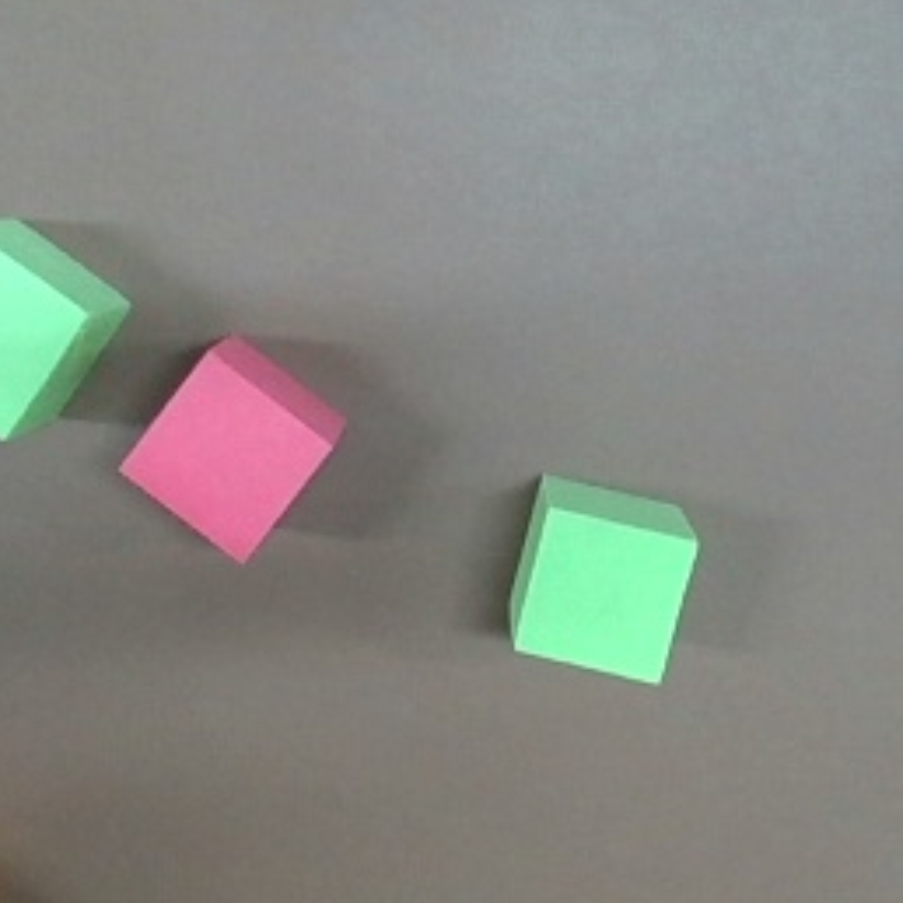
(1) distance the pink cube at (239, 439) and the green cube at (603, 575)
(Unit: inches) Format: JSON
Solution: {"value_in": 6}
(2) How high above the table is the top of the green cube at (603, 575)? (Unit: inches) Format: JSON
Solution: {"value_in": 2}
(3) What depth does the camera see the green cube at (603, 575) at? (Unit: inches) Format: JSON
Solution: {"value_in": 21}
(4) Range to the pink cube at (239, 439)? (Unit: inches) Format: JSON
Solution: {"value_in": 20}
